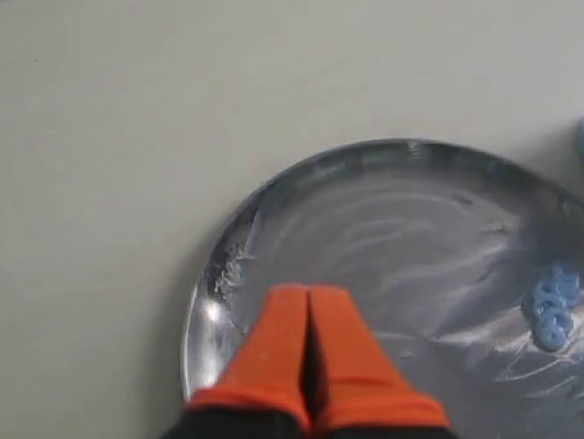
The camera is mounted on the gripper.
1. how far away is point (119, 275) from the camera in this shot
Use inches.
14.9 inches.
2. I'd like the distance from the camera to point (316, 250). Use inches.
14.9 inches.
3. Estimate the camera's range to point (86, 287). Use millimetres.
375 millimetres.
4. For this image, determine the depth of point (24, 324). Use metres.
0.365 metres.
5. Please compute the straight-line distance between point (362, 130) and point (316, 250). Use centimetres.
10.1 centimetres.
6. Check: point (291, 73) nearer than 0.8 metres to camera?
Yes.
